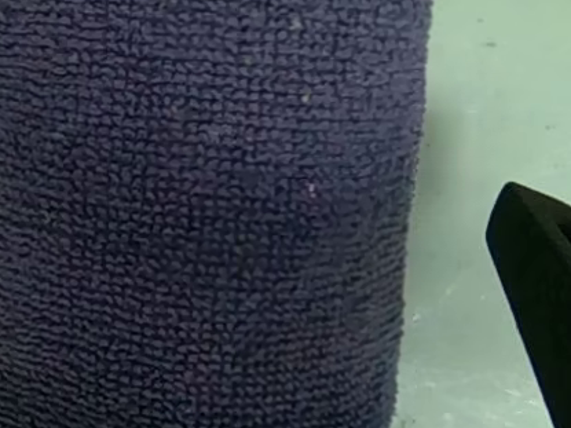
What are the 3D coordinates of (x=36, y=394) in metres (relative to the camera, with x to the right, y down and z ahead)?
(-0.031, 0.023, 0.108)

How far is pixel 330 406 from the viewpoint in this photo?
0.369 feet

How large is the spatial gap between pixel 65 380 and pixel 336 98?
4.6cm

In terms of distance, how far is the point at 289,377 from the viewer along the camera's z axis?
0.11 meters

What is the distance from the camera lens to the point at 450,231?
166mm

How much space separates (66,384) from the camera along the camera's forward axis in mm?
106

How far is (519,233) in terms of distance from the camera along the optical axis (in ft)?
0.43

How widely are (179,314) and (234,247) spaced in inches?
0.40

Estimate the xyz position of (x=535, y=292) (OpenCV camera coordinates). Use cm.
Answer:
(3.1, 1.0, 12.6)

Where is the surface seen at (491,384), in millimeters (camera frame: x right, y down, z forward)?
(35, 31, 172)

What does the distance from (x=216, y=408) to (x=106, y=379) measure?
13 millimetres

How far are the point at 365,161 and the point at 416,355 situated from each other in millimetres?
69

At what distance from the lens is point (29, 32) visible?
10.0 centimetres

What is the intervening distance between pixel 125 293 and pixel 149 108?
22mm

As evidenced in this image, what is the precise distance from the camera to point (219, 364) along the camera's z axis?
4.17 inches

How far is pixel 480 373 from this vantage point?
17.1 cm

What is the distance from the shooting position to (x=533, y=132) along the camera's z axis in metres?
0.17
